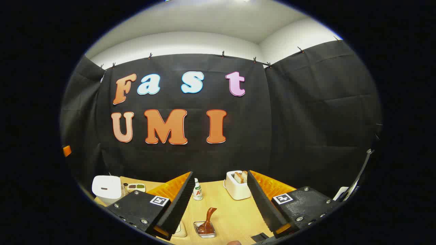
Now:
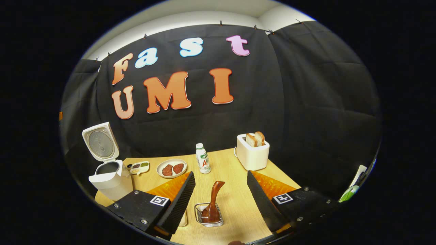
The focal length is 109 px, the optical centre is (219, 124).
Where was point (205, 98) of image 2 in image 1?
[200, 137]
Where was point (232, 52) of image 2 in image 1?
[229, 92]
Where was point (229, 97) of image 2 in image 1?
[222, 138]
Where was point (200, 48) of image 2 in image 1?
[200, 85]
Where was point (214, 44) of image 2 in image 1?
[213, 81]
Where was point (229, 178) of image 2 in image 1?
[219, 204]
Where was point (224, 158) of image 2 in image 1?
[214, 188]
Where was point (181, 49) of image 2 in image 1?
[183, 83]
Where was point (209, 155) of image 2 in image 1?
[201, 186]
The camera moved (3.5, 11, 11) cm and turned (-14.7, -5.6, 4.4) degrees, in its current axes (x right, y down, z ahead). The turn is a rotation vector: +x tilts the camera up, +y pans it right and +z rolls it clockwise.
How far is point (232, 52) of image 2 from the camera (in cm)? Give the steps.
In image 1: (229, 92)
Lens distortion: too large to triangulate
Depth ≈ 68.4 cm
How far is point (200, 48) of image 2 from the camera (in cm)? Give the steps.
In image 1: (200, 85)
Lens distortion: too large to triangulate
Depth ≈ 64.1 cm
